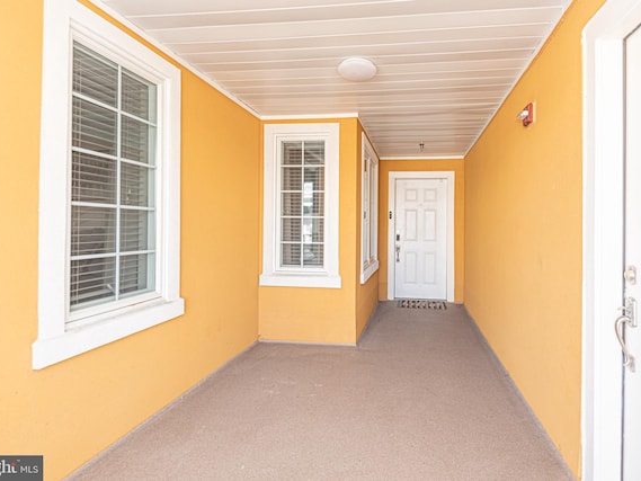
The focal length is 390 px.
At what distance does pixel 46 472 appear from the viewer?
168 centimetres

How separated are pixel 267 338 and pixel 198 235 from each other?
1.56 meters

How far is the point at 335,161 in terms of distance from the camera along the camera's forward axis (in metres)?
3.83

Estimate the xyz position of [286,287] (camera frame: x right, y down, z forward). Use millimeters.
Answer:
(-334, 469, 3903)

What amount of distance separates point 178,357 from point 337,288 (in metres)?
1.67

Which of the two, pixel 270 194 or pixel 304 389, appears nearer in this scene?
pixel 304 389

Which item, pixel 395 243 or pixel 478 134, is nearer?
pixel 478 134

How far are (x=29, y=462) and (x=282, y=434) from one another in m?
1.15

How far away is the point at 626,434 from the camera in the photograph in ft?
5.07

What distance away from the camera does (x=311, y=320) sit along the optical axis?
3.90 m

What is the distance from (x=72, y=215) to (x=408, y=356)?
286 centimetres

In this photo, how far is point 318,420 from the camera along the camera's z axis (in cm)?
237

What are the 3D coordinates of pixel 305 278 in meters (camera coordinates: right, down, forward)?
(-0.14, 0.38, 3.87)

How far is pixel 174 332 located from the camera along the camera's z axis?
2546mm

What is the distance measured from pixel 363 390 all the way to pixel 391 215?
3638mm

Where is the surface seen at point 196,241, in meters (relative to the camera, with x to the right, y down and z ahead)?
(-0.88, 0.01, 2.81)

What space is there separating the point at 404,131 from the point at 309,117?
118cm

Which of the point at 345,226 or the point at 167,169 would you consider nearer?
the point at 167,169

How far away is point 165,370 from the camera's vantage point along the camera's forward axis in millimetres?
2462

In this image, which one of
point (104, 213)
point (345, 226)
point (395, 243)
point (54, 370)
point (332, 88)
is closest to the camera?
point (54, 370)

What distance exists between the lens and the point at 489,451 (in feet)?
6.67

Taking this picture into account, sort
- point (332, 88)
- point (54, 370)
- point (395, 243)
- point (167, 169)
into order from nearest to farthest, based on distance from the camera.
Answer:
point (54, 370)
point (167, 169)
point (332, 88)
point (395, 243)

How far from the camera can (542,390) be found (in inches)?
86.4
